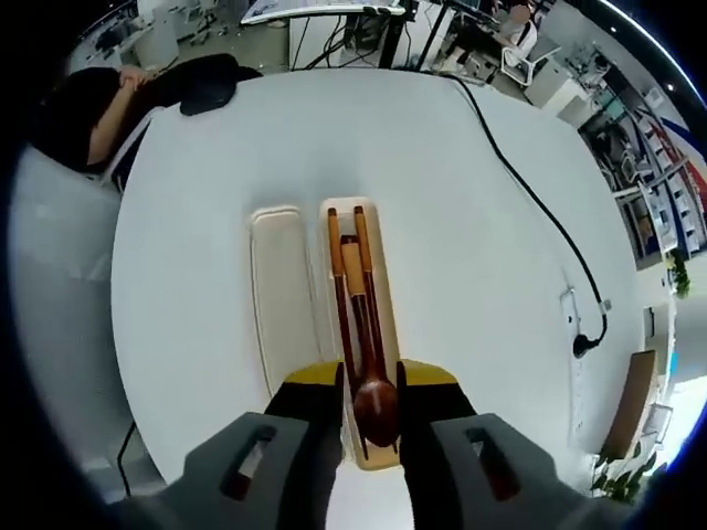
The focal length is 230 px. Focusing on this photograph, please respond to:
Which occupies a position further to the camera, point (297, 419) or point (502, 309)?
point (502, 309)

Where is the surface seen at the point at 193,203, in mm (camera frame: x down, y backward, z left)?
(-60, -196, 184)

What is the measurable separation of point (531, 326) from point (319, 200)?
11.38 inches

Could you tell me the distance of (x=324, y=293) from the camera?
7.74 inches

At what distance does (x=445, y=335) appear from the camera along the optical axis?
206 millimetres

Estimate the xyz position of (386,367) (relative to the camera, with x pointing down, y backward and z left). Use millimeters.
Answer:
(85, -171, -17)

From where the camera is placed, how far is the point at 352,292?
0.186m

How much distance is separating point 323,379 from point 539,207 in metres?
0.379

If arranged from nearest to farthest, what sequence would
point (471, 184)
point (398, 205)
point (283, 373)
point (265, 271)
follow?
point (283, 373)
point (265, 271)
point (398, 205)
point (471, 184)

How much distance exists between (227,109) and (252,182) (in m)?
0.157

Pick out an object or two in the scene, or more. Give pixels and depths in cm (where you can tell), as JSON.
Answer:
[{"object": "white table", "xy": [200, 200], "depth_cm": 19.8}, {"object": "black cable", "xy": [534, 198]}, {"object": "wooden spoon", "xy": [377, 409]}, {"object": "tan cutlery case", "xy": [379, 276], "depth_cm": 18.9}]

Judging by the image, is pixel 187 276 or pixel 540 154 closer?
pixel 187 276

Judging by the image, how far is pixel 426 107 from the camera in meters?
0.295

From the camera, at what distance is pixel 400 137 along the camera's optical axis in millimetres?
264

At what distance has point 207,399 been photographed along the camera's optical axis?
0.149m

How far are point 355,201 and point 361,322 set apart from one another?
107mm

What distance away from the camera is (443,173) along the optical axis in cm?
25.9

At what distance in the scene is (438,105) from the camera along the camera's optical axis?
30.4cm
